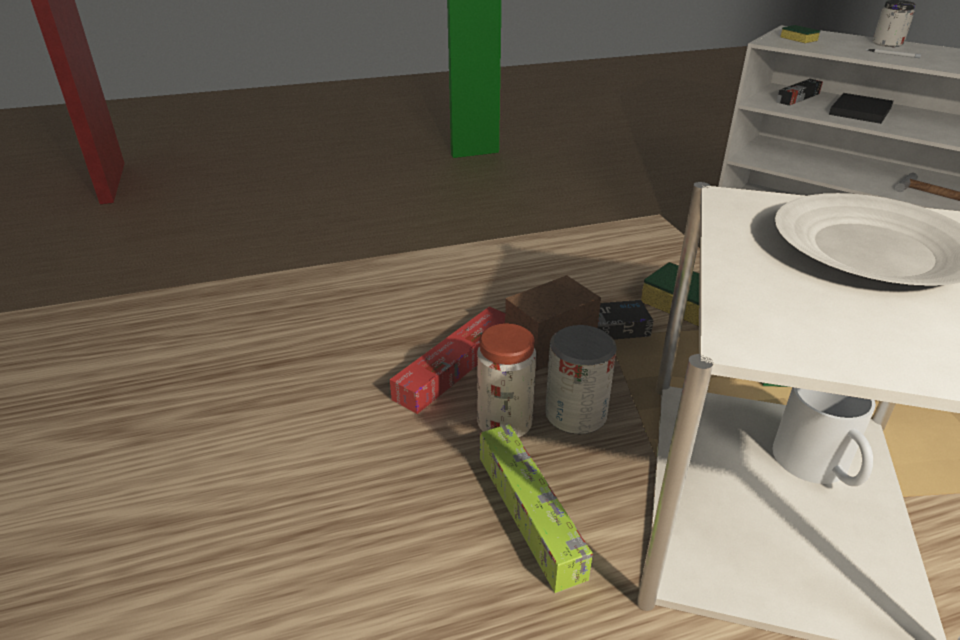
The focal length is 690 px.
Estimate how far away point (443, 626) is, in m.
0.613
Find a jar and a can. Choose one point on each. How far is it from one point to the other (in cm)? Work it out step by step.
Jar: at (506, 378), depth ≈ 74.5 cm
Can: at (579, 378), depth ≈ 76.0 cm
Offset in the image plane ≈ 8.1 cm
Depth offset = 76.0 − 74.5 = 1.5 cm
Total distance = √(offset in the image plane² + depth offset²) = √(8.1² + 1.5²) = 8.2 cm
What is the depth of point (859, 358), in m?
0.476
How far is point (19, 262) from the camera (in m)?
2.767
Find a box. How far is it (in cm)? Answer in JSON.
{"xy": [552, 312], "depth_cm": 88.3}
